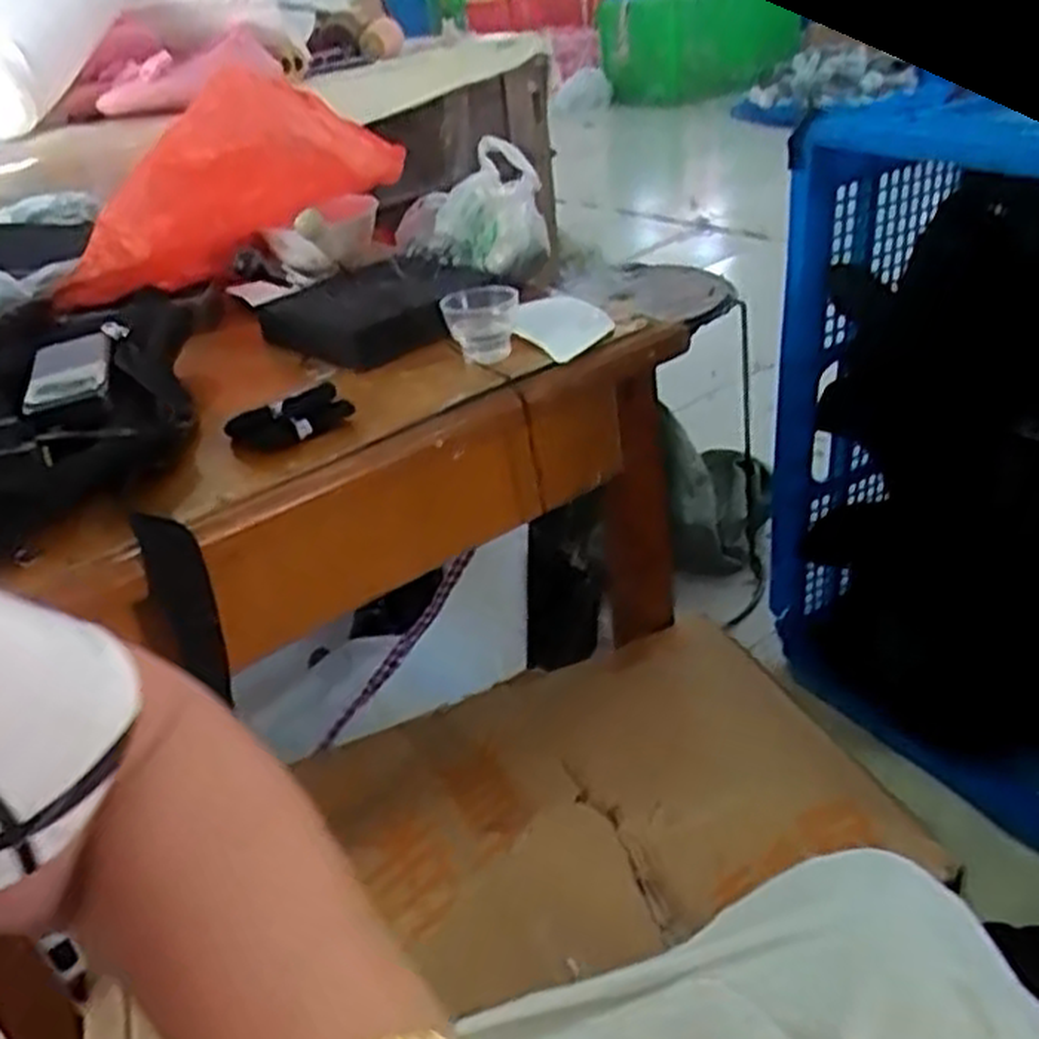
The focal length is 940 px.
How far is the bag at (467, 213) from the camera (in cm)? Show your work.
Endpoints: (395, 236), (549, 236)
Actual size ≈ 13.1 cm
Size in the image = 549 - 395 = 154 px
Depth = focal length · actual size / size in the image = 940 · 13.1 / 154 = 80.0 cm
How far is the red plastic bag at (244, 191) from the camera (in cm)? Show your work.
Endpoints: (54, 307), (372, 132)
Actual size ≈ 32.7 cm
Size in the image = √((372 - 54)² + (307 - 132)²) = 363 px
Depth = focal length · actual size / size in the image = 940 · 32.7 / 363 = 84.7 cm
